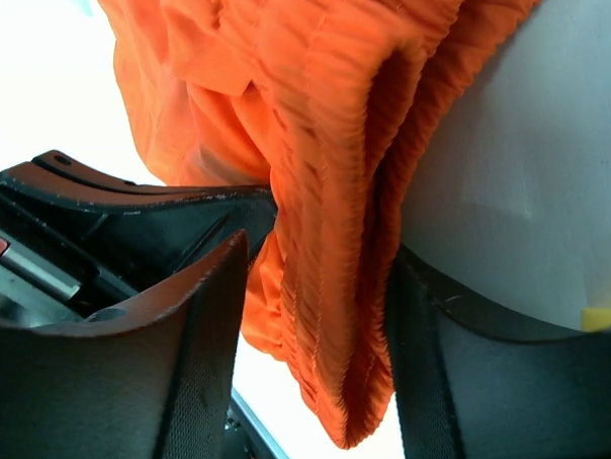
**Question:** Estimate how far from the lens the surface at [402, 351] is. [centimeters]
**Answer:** approx. 10.5 cm

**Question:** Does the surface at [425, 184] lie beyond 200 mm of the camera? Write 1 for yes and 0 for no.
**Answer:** 0

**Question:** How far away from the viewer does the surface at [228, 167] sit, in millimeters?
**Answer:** approx. 203 mm

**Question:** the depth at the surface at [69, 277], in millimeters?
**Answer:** approx. 158 mm

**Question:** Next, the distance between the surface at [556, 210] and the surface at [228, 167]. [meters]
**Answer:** approx. 0.153 m

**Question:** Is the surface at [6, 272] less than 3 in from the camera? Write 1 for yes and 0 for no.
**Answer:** 0

